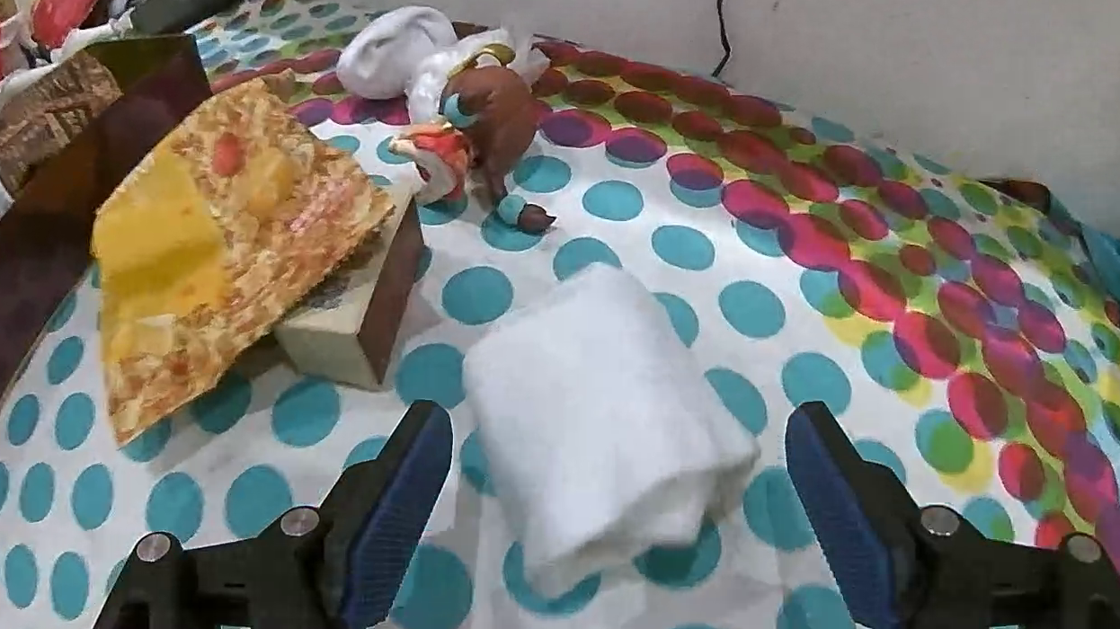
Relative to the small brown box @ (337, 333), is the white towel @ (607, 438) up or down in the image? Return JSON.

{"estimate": "down"}

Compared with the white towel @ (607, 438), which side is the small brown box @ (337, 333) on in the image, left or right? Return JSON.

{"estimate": "left"}

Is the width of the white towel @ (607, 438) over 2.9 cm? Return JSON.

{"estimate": true}

